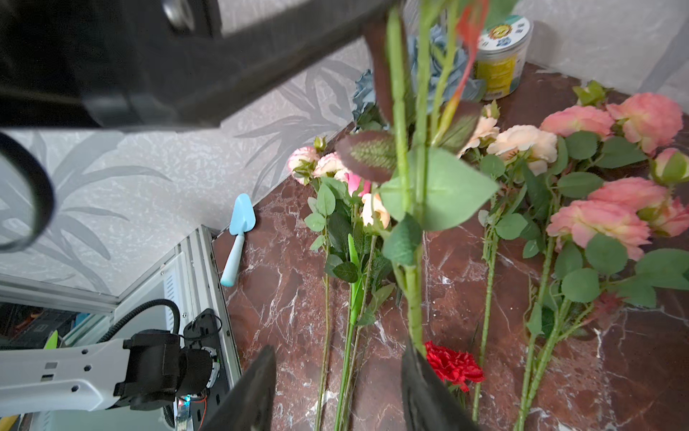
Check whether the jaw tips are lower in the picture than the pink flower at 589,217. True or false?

True

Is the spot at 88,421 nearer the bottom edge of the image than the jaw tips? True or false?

True

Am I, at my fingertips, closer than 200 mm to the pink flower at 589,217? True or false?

False

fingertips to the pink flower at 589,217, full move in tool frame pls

Right: 263 mm, then down: 25 mm, then forward: 165 mm

